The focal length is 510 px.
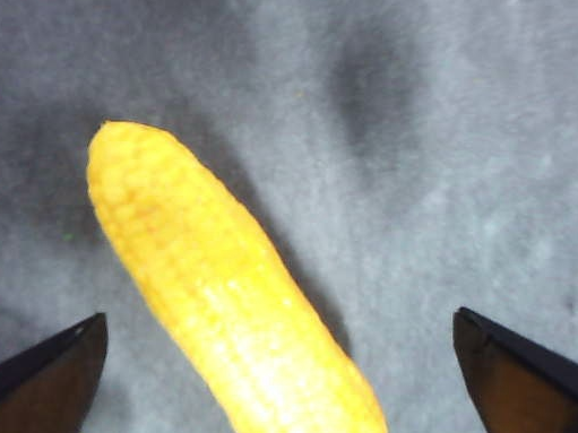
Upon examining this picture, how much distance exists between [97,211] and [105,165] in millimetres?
13

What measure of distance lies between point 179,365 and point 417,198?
0.344ft

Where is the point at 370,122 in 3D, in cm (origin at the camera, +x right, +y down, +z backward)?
(2.9, -3.4, -18.4)

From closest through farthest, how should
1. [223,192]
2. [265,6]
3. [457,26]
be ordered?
1. [223,192]
2. [265,6]
3. [457,26]

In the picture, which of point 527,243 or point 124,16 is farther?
point 527,243

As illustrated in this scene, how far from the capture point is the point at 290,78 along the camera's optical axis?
17.4 cm

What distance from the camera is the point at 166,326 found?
145 mm

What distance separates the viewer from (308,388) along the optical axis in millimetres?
147

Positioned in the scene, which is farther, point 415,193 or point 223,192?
point 415,193

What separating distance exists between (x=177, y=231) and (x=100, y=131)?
36 millimetres

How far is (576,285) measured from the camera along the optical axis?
0.720 ft

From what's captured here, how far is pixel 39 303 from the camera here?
15.9 centimetres

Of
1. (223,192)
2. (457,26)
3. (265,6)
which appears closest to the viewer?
(223,192)

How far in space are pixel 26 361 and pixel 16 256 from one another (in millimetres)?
65

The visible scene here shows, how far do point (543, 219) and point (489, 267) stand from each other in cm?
3.1

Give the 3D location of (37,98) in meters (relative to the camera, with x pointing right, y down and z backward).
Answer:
(-0.074, -0.035, -0.153)

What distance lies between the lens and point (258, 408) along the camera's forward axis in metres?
0.145

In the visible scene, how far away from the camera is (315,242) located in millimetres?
183

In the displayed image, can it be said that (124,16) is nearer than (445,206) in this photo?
Yes

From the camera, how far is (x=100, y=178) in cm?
13.9

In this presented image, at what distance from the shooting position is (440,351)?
0.669 ft

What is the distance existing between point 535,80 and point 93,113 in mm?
163

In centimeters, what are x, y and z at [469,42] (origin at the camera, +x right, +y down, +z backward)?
(6.7, -6.4, -19.2)
